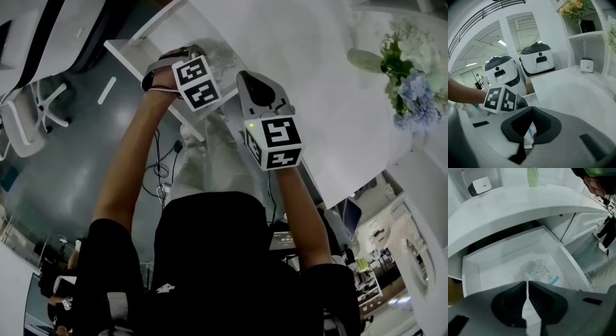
Question: is the camera less than 50 centimeters away from the spot at x=560, y=264
Yes or no?
Answer: Yes.

Question: depth of the open desk drawer at x=471, y=276
In centimetres, please. Tell me briefly.
Answer: In camera coordinates, the open desk drawer at x=471, y=276 has a depth of 14.6 centimeters.

Question: Estimate how far from the lens the spot at x=559, y=229 is. In centimetres, please. Tell me briefly.
Answer: The estimated depth of the spot at x=559, y=229 from the camera is 19.8 centimeters.

Question: Tell me the distance between the spot at x=483, y=285 and the open desk drawer at x=471, y=276. In centimetres, please. Tell me briefly.
Answer: Between the spot at x=483, y=285 and the open desk drawer at x=471, y=276, the distance is 6.4 centimeters.

